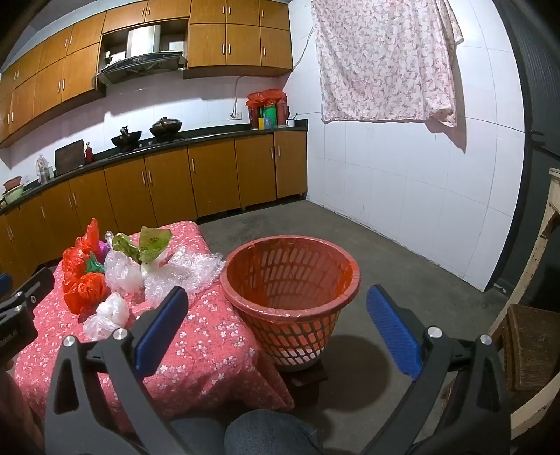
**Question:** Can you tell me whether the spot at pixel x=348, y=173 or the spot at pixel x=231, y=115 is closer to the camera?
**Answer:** the spot at pixel x=348, y=173

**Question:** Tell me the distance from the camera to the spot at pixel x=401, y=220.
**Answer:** roughly 4.3 feet

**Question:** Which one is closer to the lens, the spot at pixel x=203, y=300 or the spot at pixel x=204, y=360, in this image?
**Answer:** the spot at pixel x=204, y=360

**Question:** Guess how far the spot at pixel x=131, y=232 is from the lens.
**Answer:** roughly 5.1 feet

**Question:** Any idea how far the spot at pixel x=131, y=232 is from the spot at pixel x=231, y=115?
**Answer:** roughly 5.2 feet

